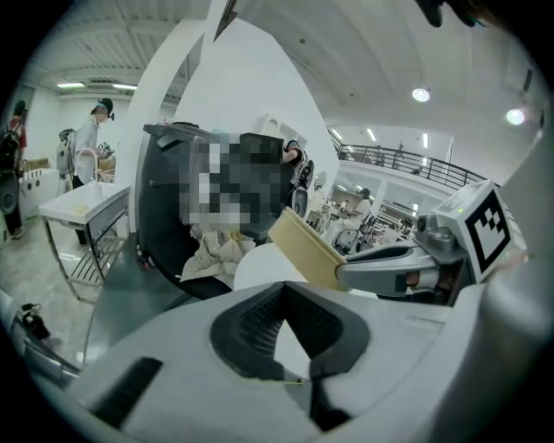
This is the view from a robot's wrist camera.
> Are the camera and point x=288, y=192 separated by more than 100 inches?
No.
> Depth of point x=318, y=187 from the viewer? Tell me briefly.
Depth: 135.8 inches.
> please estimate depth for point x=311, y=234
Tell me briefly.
6.6 inches.
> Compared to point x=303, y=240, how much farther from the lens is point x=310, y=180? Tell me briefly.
About 70.4 inches further away.
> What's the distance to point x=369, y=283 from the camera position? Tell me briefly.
Depth: 4.2 inches.
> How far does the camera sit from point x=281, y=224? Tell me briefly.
It's roughly 7.8 inches from the lens.
